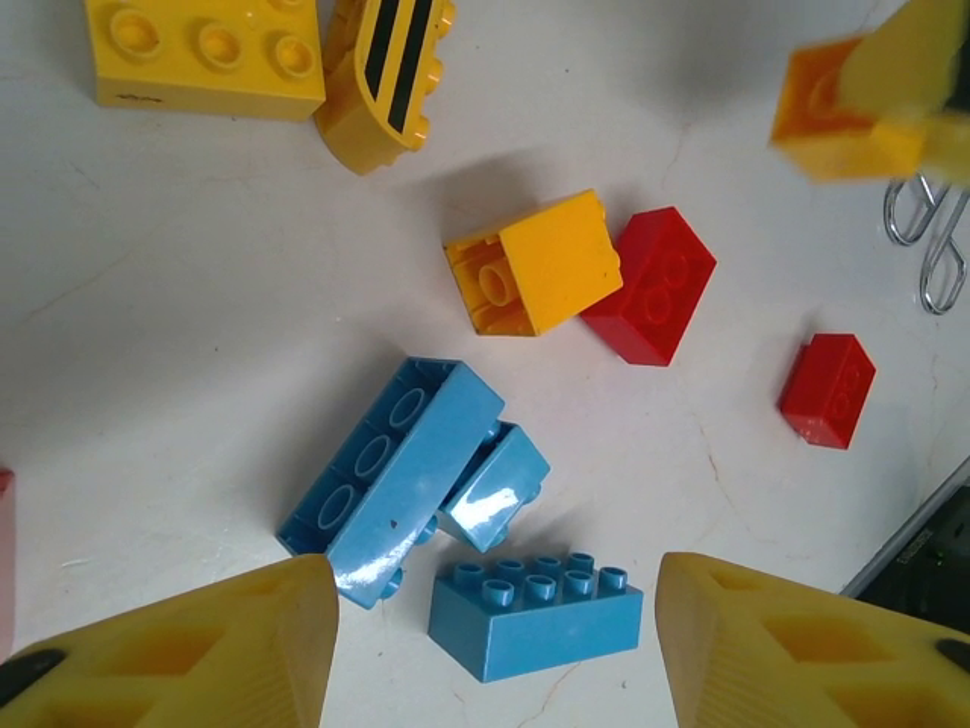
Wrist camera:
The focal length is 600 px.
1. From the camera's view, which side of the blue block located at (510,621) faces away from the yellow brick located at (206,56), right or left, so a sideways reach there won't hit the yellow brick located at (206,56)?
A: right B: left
A
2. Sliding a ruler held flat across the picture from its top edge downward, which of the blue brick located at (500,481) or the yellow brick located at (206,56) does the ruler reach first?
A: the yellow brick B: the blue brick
A
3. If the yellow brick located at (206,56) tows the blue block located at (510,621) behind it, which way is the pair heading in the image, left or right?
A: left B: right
A
